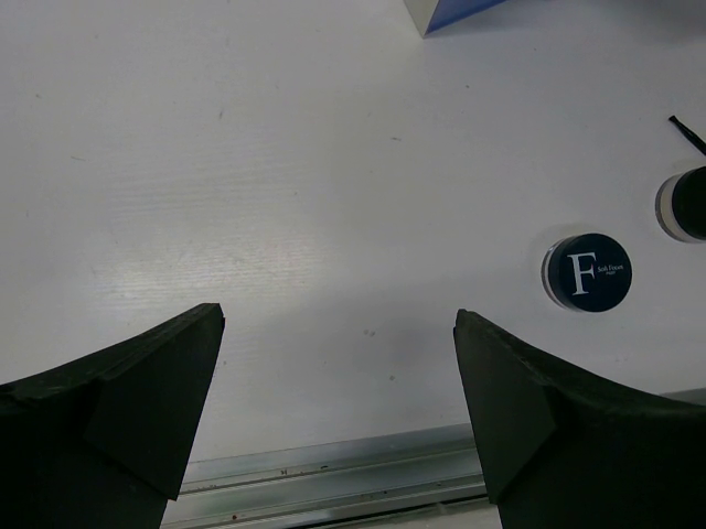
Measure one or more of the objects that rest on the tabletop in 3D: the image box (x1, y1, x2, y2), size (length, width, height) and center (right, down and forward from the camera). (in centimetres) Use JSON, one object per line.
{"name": "small round jar", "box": [542, 234, 632, 313], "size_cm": [6.7, 6.2, 2.6], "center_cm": [18.7, 0.8, 35.3]}

